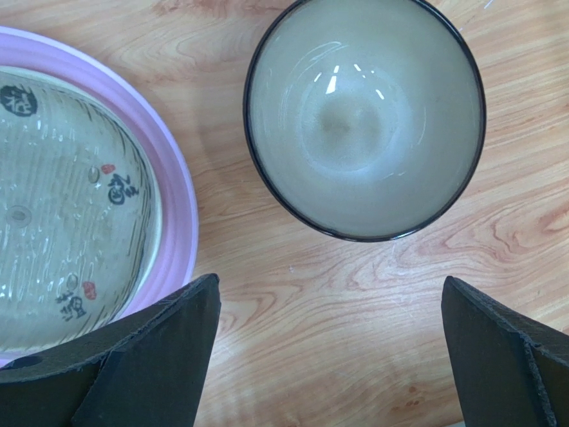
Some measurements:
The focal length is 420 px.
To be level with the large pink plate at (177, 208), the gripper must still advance 8.2 cm.
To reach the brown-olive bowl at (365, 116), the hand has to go right.
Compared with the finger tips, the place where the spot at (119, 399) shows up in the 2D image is lower.
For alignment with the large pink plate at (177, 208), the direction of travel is left.
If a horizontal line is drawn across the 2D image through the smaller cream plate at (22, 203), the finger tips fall below it.
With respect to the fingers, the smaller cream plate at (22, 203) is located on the left.
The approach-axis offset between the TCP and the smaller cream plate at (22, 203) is 7.9 cm.
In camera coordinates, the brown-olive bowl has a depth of 26.7 cm.
